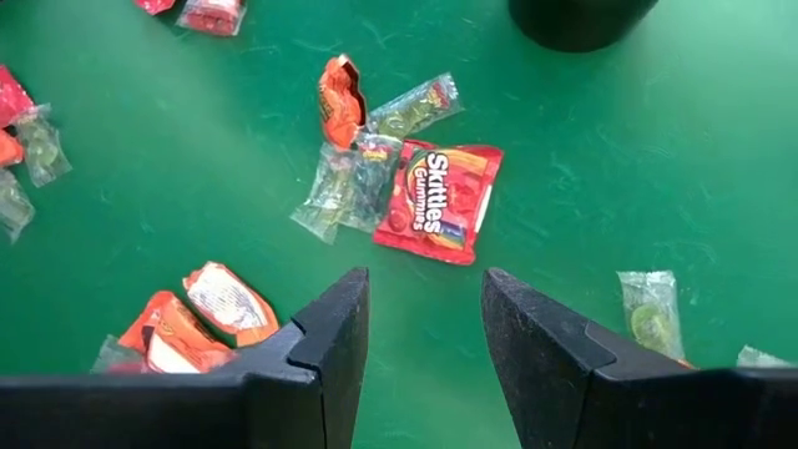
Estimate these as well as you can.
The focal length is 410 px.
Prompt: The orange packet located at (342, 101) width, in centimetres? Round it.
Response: 4

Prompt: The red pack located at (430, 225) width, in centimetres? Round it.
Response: 7

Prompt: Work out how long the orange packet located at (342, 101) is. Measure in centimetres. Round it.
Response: 8

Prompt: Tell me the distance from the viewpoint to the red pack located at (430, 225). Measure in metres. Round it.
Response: 0.29

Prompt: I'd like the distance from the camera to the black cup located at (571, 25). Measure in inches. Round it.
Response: 11

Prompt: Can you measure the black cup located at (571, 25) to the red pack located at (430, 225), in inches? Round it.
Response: 7

